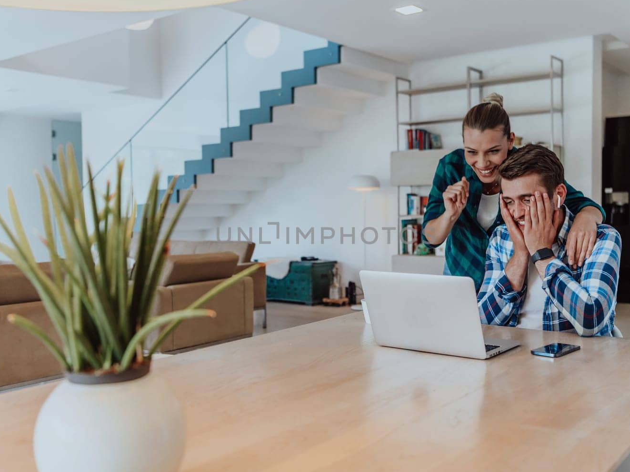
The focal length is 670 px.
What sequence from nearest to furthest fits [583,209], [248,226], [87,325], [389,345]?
[87,325]
[389,345]
[583,209]
[248,226]

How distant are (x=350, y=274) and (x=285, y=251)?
3.78 ft

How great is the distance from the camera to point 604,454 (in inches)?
38.7

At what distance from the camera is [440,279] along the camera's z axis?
1601 mm

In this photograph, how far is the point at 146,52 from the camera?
9531mm

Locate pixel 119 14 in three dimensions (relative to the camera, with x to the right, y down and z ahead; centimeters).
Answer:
(-143, -162, 492)

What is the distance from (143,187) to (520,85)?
4.61m

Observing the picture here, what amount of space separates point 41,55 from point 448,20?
4620 mm

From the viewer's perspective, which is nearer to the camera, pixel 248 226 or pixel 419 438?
pixel 419 438

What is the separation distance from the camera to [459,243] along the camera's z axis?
9.44ft

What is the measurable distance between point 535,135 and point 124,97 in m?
5.85

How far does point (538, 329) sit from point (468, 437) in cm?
117

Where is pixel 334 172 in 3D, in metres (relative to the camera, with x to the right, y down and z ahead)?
(0.25, -0.82, 8.61)

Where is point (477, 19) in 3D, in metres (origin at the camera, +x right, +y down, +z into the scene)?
(1.42, -1.89, 5.84)

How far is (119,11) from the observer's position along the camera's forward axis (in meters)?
1.19

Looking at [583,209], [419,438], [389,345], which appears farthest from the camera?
[583,209]

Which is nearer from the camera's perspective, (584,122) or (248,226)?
(584,122)

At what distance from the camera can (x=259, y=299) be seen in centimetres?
663

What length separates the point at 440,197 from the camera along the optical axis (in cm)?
298

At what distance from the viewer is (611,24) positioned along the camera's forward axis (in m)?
6.06

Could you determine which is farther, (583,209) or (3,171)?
(3,171)

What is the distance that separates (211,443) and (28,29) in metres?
5.33

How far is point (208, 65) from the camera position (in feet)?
25.8
